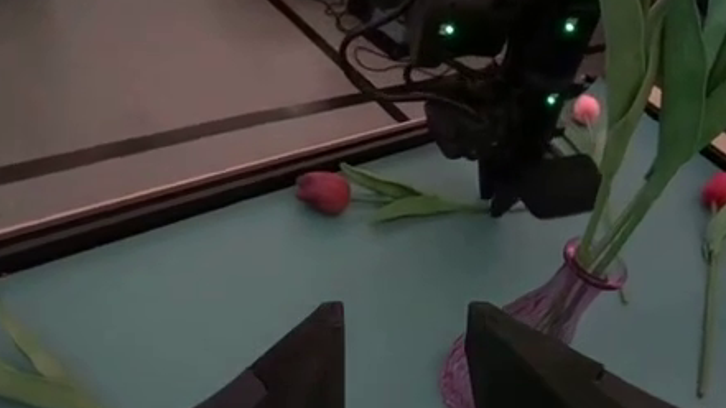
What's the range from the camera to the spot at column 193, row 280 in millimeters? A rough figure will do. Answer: about 375 mm
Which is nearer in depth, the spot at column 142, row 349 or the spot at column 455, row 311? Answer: the spot at column 142, row 349
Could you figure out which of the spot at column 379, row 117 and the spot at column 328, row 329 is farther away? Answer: the spot at column 379, row 117
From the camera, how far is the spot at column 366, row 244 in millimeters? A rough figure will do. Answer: about 444 mm
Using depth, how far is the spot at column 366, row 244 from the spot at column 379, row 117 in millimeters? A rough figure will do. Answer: about 1724 mm
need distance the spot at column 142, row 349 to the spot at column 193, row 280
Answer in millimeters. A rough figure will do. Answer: about 63 mm
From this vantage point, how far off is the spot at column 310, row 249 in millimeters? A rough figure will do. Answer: about 424 mm
